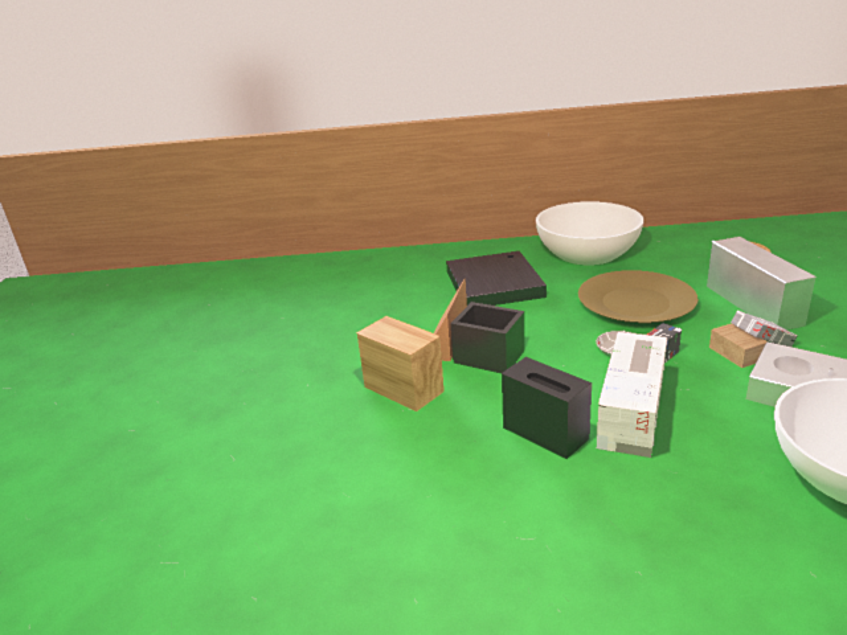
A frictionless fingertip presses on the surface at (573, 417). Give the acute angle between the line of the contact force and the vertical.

90 degrees

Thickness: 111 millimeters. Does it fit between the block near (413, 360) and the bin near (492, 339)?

No

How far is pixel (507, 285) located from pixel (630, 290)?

189 millimeters

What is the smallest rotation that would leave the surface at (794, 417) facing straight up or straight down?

62 degrees

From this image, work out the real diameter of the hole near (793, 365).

41 millimeters

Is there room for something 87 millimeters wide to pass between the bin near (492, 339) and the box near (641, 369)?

Yes

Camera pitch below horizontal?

28 degrees

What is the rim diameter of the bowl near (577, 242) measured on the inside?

169 millimeters

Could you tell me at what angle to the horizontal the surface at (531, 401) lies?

90 degrees

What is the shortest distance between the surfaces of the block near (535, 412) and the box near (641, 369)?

10 millimeters

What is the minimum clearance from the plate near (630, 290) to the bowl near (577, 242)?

41 millimeters

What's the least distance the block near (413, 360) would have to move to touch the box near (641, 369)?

197 millimeters

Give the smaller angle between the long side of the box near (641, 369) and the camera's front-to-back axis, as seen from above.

24 degrees

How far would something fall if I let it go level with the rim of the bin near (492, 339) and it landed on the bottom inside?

55 millimeters

